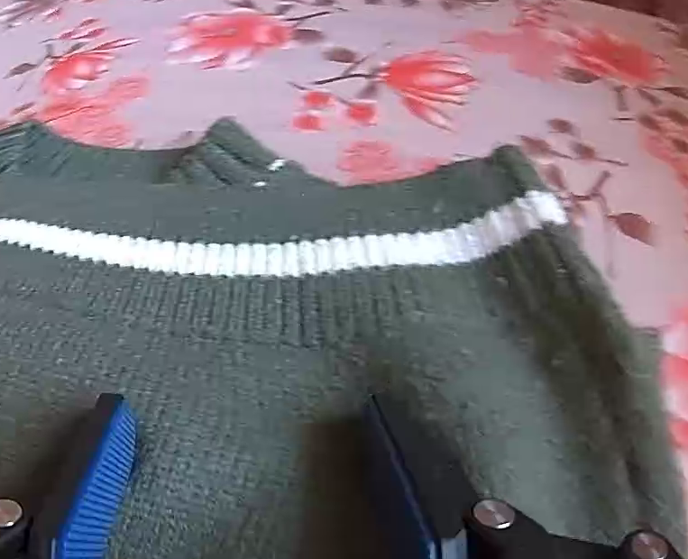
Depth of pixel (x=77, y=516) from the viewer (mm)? 75 millimeters
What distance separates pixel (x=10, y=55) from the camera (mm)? 306 millimeters
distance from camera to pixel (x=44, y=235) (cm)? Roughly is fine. 17 centimeters
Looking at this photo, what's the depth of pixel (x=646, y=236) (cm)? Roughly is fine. 20 centimeters
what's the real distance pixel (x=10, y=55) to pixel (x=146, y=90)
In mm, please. 142 millimeters
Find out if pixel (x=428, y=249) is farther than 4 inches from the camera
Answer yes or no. Yes
